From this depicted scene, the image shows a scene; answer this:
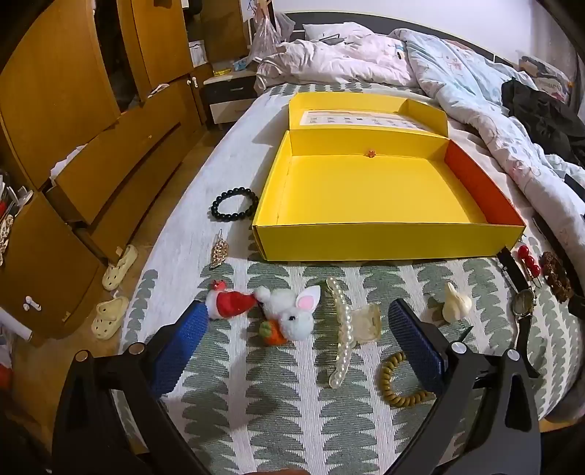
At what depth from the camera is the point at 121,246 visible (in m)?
0.75

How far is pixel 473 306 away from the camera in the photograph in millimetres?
187

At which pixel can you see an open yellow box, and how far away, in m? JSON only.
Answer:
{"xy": [369, 190], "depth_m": 0.315}

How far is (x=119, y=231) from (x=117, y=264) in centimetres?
14.6

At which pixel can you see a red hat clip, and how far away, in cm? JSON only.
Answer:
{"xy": [229, 303], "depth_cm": 19.7}

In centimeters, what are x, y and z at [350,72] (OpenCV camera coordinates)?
(22.6, -66.9, 71.4)

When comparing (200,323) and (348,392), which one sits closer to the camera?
(200,323)

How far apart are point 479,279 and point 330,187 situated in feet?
0.81

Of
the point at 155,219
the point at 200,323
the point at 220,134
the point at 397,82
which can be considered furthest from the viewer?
the point at 220,134

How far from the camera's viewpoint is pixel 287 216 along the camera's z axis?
0.976 ft

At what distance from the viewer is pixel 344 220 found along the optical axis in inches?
10.97

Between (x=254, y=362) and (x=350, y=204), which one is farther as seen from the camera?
(x=350, y=204)

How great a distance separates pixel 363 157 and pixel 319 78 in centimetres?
61.4

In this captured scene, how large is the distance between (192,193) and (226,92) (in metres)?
1.34

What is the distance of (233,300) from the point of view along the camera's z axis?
19.7 centimetres

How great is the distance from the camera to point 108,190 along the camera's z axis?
0.60 m

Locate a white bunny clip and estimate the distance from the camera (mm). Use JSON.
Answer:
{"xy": [293, 311], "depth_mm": 183}

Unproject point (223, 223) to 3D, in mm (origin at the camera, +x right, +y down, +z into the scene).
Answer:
(-96, -20, 299)

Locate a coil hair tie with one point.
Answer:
[396,380]

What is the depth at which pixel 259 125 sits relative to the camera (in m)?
0.52

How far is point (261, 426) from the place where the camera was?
14.0 centimetres
